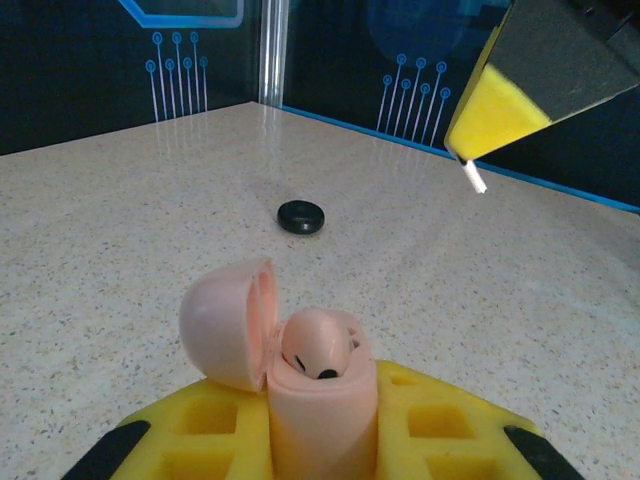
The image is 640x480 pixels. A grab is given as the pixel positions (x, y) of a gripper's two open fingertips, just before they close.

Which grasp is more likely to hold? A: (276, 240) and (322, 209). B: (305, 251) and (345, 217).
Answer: A

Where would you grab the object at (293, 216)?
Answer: [[267, 219], [333, 226]]

